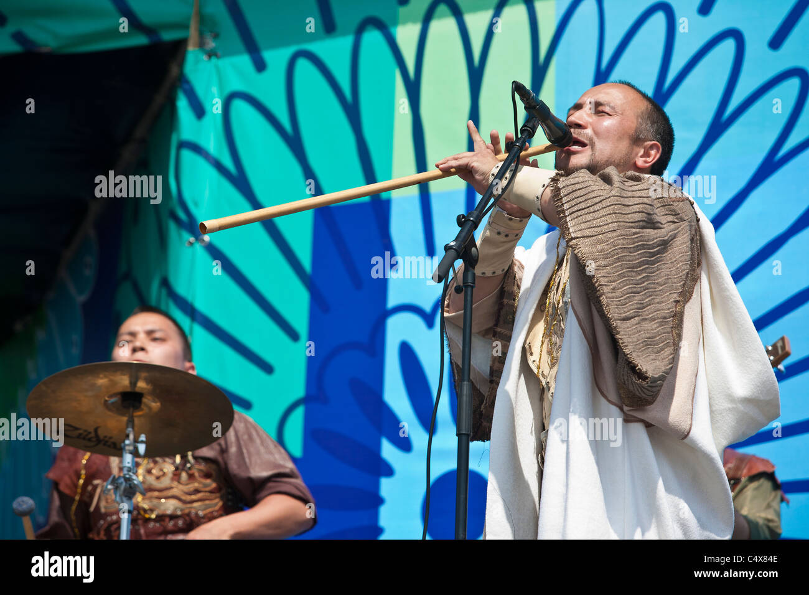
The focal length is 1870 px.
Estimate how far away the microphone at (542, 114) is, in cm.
471.1
